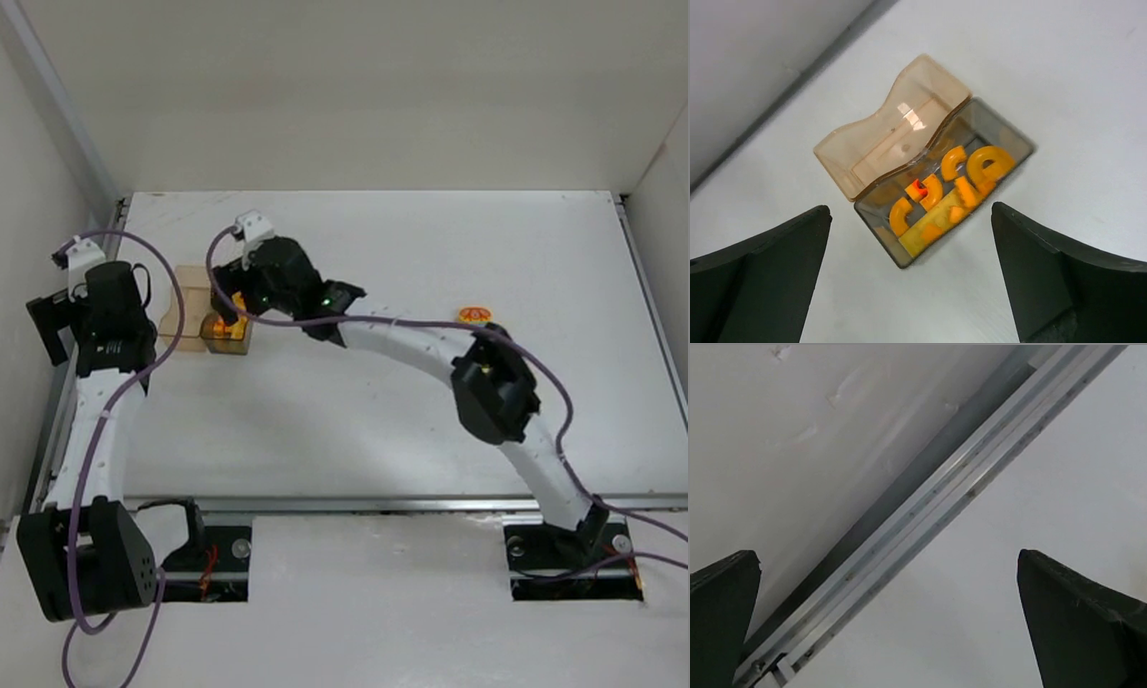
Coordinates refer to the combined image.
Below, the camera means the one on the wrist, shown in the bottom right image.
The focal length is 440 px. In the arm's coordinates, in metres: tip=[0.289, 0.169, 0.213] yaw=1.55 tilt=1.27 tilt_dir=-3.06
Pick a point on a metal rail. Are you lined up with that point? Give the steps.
Metal rail: at (989, 462)
Going straight down, the gripper lands at: (977, 621)
Gap right in the image ≈ 0.018 m
Gap up in the image ≈ 0.132 m
Image right, in the arm's axes = (cos(yaw), sin(yaw)) = (cos(1.55), sin(1.55)) = (0.021, 1.000)
Image up, in the arm's axes = (-sin(yaw), cos(yaw)) = (-1.000, 0.021)
Move = gap right × image right + gap up × image up = 0.018 × (0.021, 1.000) + 0.132 × (-1.000, 0.021) = (-0.132, 0.021) m
Goal = tip + move = (0.289, 0.169) + (-0.132, 0.021) = (0.157, 0.190) m
Length of the move = √((-0.132)² + 0.021²) = 0.134 m
Lined up (within 0.02 m)? 0.134 ≥ 0.02, so no
